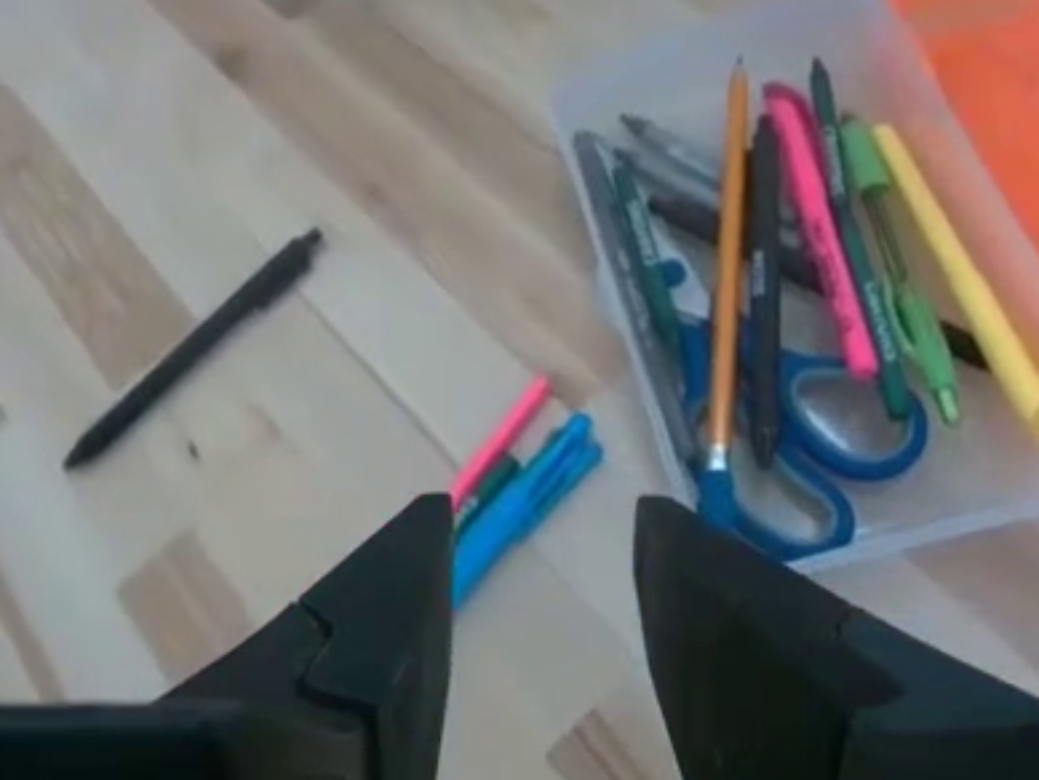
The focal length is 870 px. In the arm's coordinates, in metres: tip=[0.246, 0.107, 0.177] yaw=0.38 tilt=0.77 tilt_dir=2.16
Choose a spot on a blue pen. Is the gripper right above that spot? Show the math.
Blue pen: at (570, 455)
Going straight down, the gripper lands at: (608, 660)
Error right in the image: about -0.010 m
Error up in the image: about 0.070 m
Image right, in the arm's axes = (cos(yaw), sin(yaw)) = (cos(0.38), sin(0.38)) = (0.929, 0.371)
Image up, in the arm's axes = (-sin(yaw), cos(yaw)) = (-0.371, 0.929)
Move = error right * image right + error up * image up = -0.010 * (0.929, 0.371) + 0.070 * (-0.371, 0.929) = (-0.035, 0.061) m
New position = tip + move = (0.246, 0.107) + (-0.035, 0.061) = (0.211, 0.168) m
Distance to move = sqrt((-0.035)^2 + 0.061^2) = 0.070 m
Lined up (within 0.02 m)? 0.070 >= 0.02, so no
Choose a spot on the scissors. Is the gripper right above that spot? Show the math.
Scissors: at (818, 463)
Going straight down, the gripper lands at: (608, 660)
Error right in the image: about 0.073 m
Error up in the image: about 0.061 m
Image right, in the arm's axes = (cos(yaw), sin(yaw)) = (cos(0.38), sin(0.38)) = (0.929, 0.371)
Image up, in the arm's axes = (-sin(yaw), cos(yaw)) = (-0.371, 0.929)
Move = error right * image right + error up * image up = 0.073 * (0.929, 0.371) + 0.061 * (-0.371, 0.929) = (0.045, 0.084) m
New position = tip + move = (0.246, 0.107) + (0.045, 0.084) = (0.291, 0.191) m
Distance to move = sqrt(0.045^2 + 0.084^2) = 0.095 m
Lined up (within 0.02 m)? 0.095 >= 0.02, so no
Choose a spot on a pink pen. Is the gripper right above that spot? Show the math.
Pink pen: at (789, 108)
Going straight down, the gripper lands at: (608, 660)
Error right in the image: about 0.082 m
Error up in the image: about 0.206 m
Image right, in the arm's axes = (cos(yaw), sin(yaw)) = (cos(0.38), sin(0.38)) = (0.929, 0.371)
Image up, in the arm's axes = (-sin(yaw), cos(yaw)) = (-0.371, 0.929)
Move = error right * image right + error up * image up = 0.082 * (0.929, 0.371) + 0.206 * (-0.371, 0.929) = (0.000, 0.222) m
New position = tip + move = (0.246, 0.107) + (0.000, 0.222) = (0.246, 0.329) m
Distance to move = sqrt(0.000^2 + 0.222^2) = 0.222 m
Lined up (within 0.02 m)? 0.222 >= 0.02, so no
